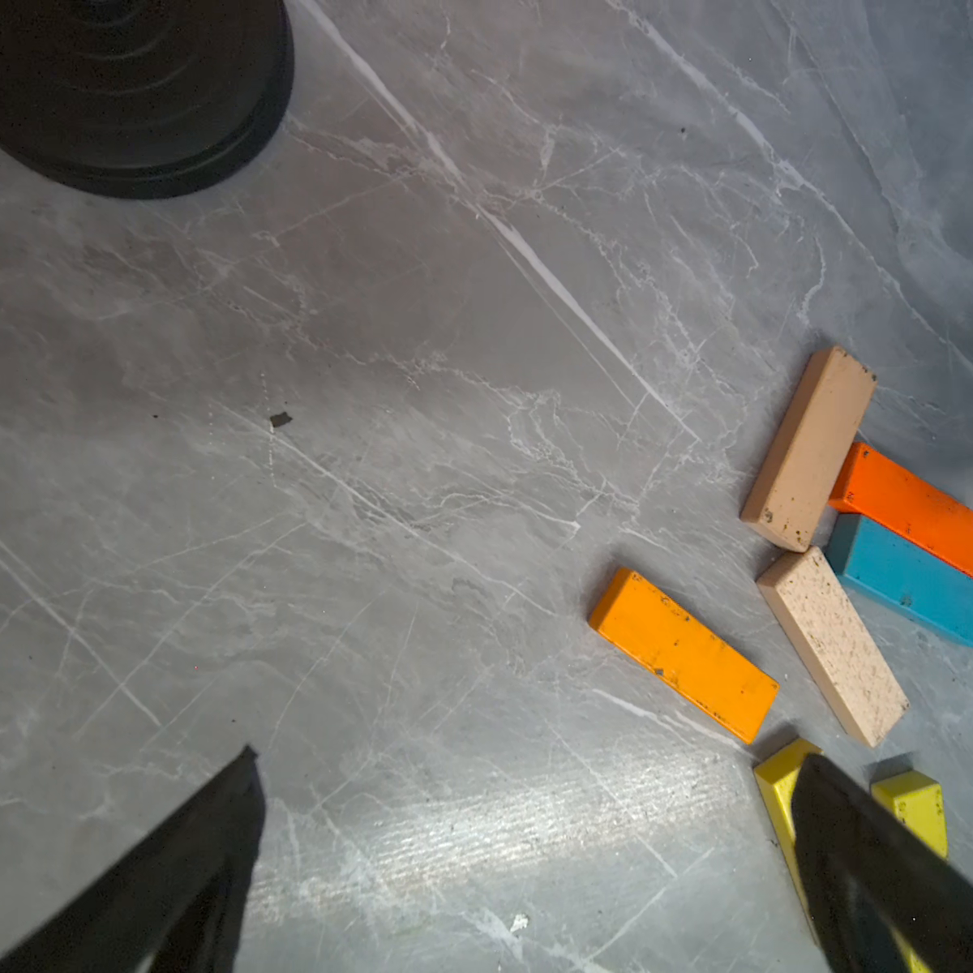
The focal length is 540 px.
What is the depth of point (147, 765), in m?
0.189
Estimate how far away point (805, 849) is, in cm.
9.3
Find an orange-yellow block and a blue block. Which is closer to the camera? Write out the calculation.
Orange-yellow block: at (639, 616), depth ≈ 22.3 cm
Blue block: at (882, 565), depth ≈ 25.4 cm
Depths: 22.3 < 25.4
Closer to the camera: orange-yellow block
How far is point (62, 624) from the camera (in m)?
0.185
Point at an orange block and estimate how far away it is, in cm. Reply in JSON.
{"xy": [876, 491], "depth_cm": 25.6}
